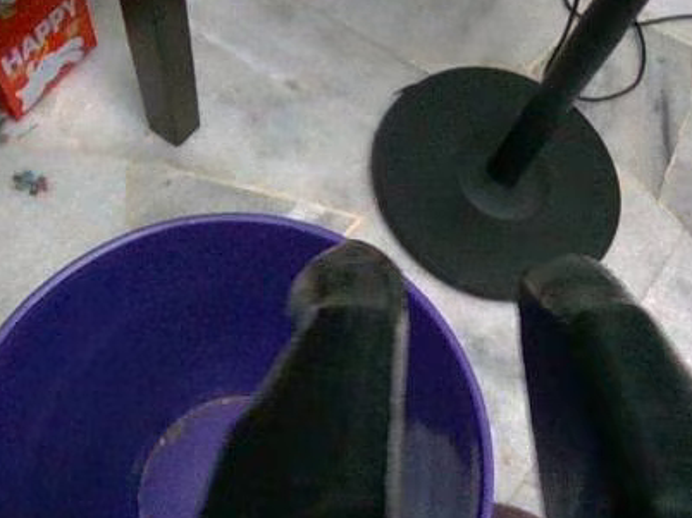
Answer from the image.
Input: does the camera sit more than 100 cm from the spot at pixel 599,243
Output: Nope.
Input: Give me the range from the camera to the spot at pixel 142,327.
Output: 45.8 cm.
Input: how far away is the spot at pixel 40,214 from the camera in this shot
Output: 70.5 cm.
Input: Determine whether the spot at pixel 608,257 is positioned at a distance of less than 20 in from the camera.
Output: Nope.
